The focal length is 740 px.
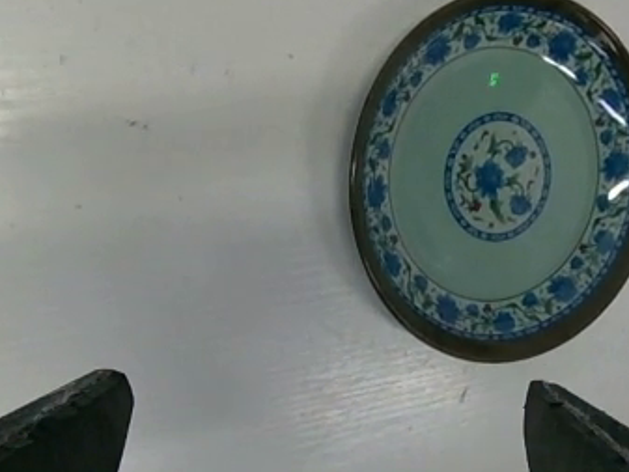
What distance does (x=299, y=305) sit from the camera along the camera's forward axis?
0.28 metres

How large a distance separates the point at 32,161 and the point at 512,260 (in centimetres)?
19.2

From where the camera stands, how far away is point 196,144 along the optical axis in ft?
0.87

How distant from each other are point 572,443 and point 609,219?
0.24 meters

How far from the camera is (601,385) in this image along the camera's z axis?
1.134 feet

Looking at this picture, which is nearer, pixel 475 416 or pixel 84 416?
pixel 84 416

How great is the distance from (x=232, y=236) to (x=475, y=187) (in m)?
0.10

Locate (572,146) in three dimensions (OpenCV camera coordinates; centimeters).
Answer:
(11.3, -3.9, 32.2)

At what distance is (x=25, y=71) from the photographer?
0.24 meters

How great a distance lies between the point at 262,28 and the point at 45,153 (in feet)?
0.28

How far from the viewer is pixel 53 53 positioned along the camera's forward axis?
247 millimetres

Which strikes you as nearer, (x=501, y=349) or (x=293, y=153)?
(x=293, y=153)

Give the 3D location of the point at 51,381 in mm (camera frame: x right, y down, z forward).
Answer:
(-91, 51, 255)

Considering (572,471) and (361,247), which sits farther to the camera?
(361,247)

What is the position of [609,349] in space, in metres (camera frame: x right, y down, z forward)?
(0.143, 0.055, 0.345)

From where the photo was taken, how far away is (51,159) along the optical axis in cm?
24.9

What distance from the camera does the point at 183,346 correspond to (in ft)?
0.89

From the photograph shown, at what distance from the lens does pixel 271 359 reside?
283 mm

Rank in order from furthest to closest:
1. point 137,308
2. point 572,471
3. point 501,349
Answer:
point 501,349, point 137,308, point 572,471

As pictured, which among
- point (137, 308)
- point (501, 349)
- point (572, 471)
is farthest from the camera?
point (501, 349)

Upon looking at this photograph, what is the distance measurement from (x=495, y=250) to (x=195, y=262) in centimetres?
12.7

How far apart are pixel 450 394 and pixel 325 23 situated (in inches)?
6.35

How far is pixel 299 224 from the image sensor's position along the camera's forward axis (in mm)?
282
